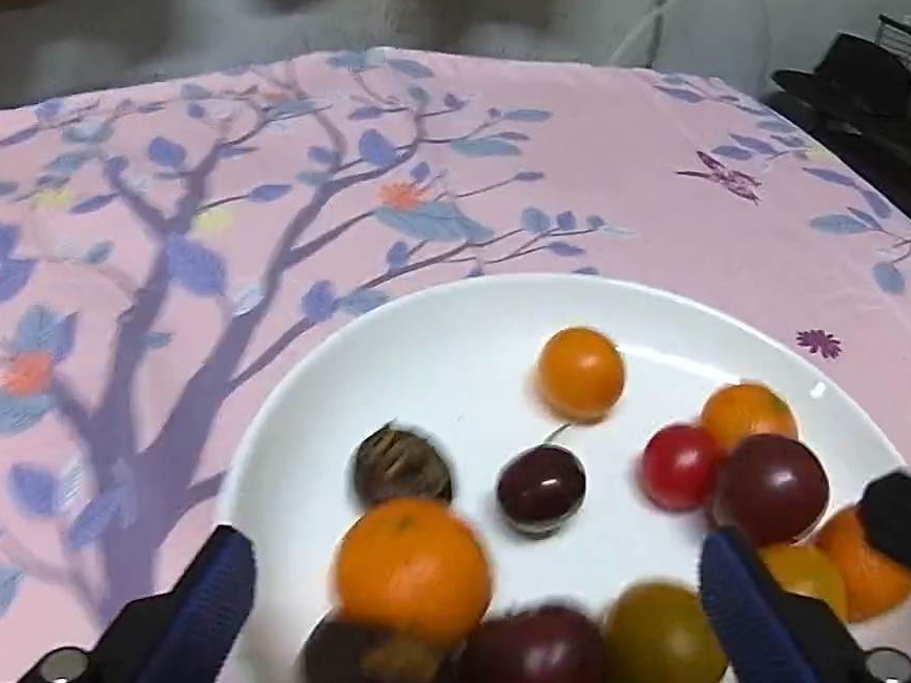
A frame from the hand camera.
Scanning the image column by column from left to right, which do you reach first, the dark red plum or the dark cherry @ (540,490)?

the dark cherry

If this photo were rotated a full 360 degrees, would the dark red plum end up to the right or left of the dark cherry @ (540,490)?

right

To centre the cherry tomato @ (682,466) in a zoomed-in view, which direction should the image itself be dragged, right or left?

left

If the hand sits mid-frame, which side of it, left or right, has more room to spare because of the cherry tomato @ (682,466)?

left

